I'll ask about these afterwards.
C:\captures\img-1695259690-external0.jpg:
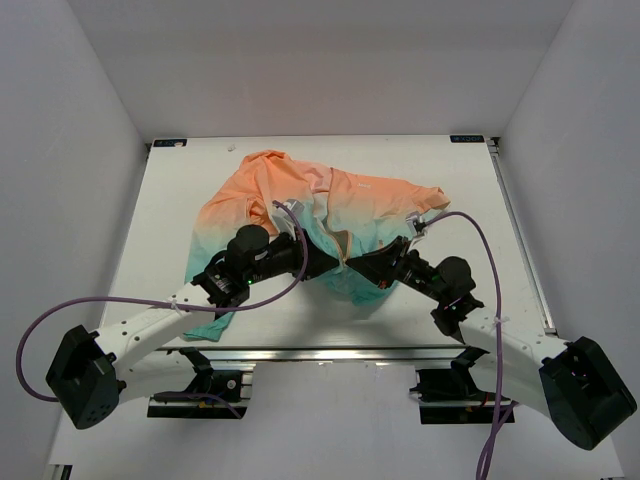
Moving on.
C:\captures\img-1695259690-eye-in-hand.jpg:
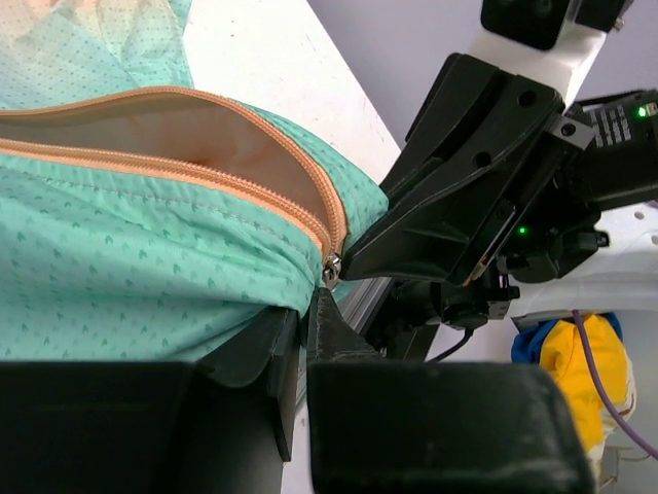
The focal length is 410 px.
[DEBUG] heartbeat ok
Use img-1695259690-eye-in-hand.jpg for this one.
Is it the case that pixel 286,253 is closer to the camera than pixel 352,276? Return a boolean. true
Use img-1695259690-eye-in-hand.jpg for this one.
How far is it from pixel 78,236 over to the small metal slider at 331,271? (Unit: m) approximately 0.084m
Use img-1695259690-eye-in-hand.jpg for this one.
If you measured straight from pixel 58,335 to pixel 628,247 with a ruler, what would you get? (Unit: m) approximately 0.373m
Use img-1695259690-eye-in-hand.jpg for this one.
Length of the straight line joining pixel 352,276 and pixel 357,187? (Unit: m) approximately 0.035m
